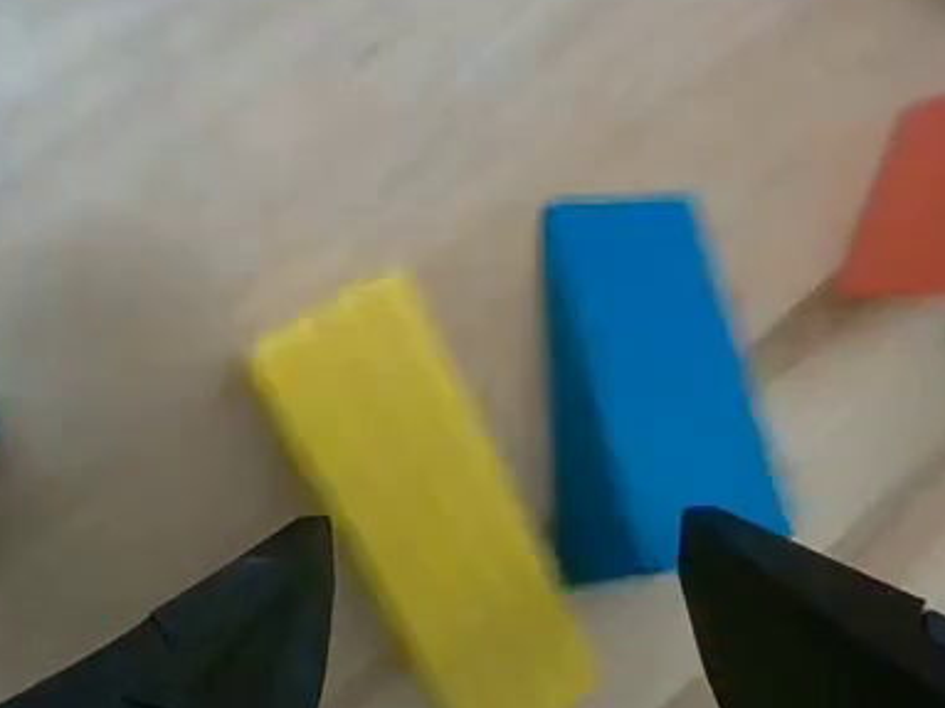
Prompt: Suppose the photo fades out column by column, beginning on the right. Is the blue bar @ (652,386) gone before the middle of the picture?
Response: yes

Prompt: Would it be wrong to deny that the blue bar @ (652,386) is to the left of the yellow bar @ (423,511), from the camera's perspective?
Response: no

